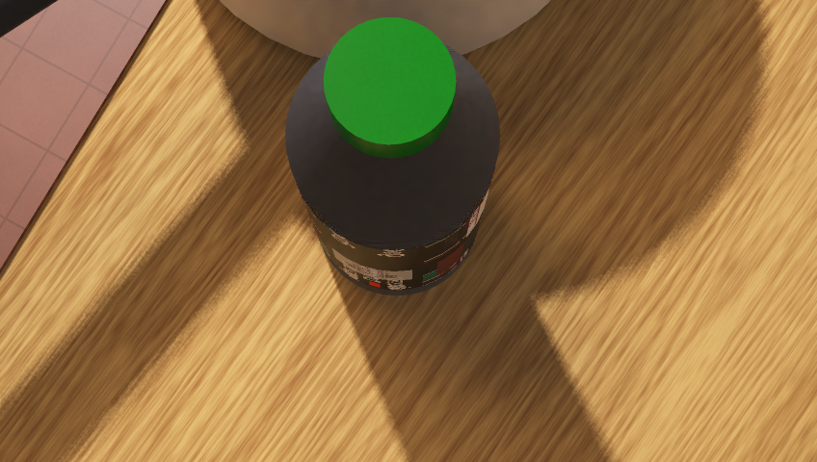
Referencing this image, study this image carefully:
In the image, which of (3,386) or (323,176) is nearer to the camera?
(323,176)

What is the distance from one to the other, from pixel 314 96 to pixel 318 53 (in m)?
0.129

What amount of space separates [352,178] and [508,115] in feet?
0.483

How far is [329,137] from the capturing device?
1.057 feet

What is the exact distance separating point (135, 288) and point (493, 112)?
0.164m

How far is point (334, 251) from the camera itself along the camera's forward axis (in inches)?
15.75

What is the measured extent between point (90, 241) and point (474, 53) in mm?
148

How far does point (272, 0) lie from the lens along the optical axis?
41.4 cm

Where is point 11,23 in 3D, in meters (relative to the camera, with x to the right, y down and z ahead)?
(-0.110, -0.057, 0.365)

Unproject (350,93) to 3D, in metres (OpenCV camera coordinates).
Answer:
(-0.013, -0.031, 0.299)

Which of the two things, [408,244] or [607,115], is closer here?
[408,244]

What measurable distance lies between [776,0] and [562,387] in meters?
0.157

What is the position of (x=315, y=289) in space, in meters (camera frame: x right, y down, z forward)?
(-0.032, 0.020, 0.450)

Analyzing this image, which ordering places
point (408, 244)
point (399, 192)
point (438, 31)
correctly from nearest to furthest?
point (399, 192) → point (408, 244) → point (438, 31)

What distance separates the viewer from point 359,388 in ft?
1.457

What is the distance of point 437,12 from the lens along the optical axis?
407mm

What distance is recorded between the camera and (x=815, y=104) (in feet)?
1.514

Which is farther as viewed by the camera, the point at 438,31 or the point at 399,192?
the point at 438,31

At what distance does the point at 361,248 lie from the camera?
1.192 ft

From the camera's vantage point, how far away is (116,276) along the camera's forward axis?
0.451 metres

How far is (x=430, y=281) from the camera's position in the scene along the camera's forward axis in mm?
432

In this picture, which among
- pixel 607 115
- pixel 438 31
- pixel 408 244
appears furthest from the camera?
pixel 607 115

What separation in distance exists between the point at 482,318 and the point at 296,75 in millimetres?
107
